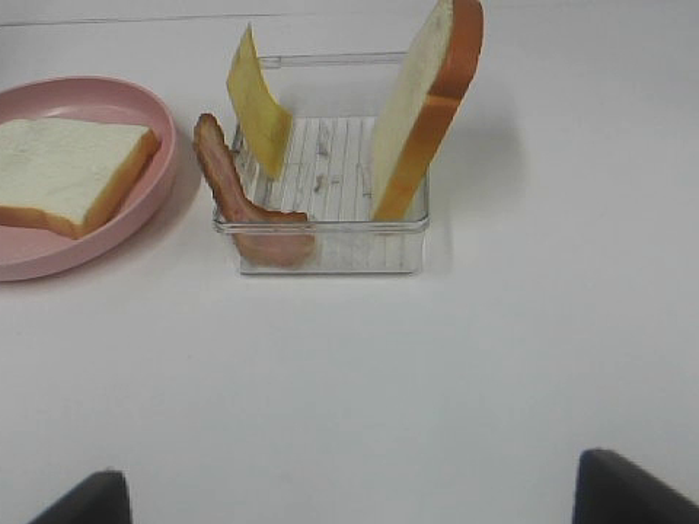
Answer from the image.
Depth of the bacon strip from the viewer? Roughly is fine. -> 46 cm
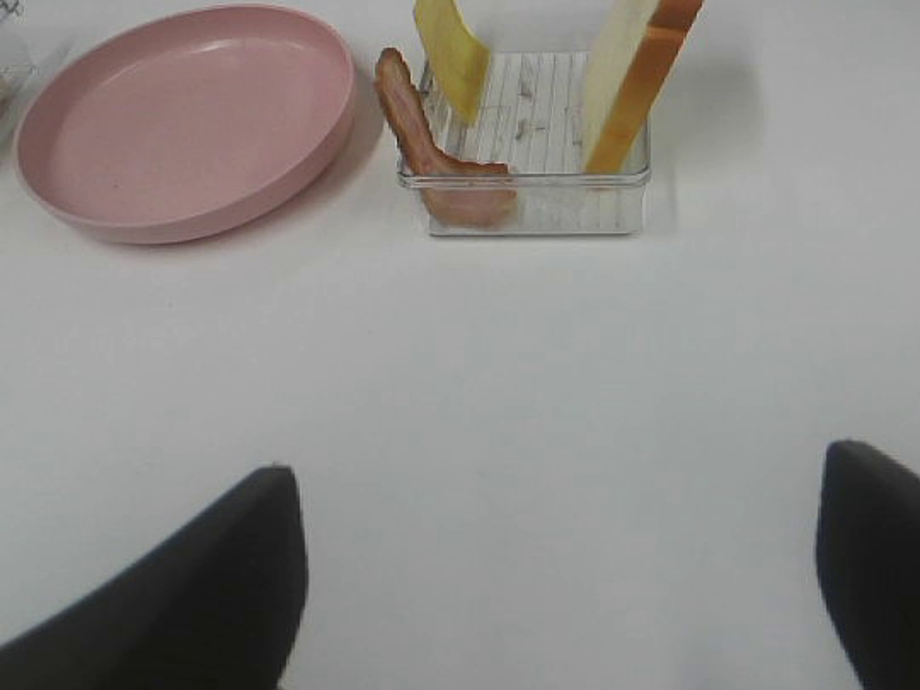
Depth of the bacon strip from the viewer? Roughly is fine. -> 46 cm
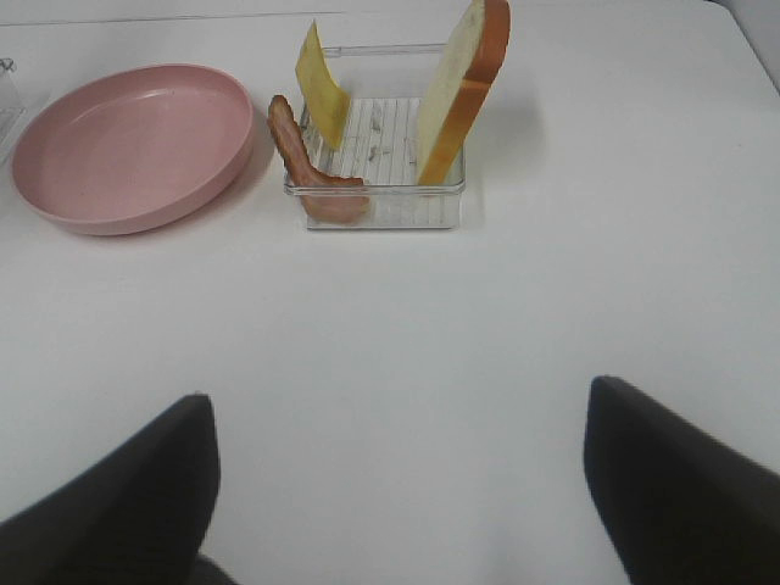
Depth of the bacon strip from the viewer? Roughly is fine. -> 46 cm
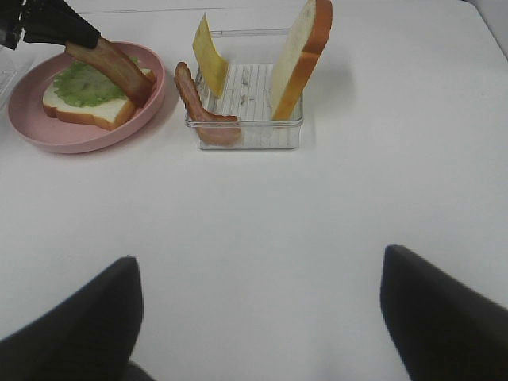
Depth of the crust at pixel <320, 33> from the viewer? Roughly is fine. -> 41 cm
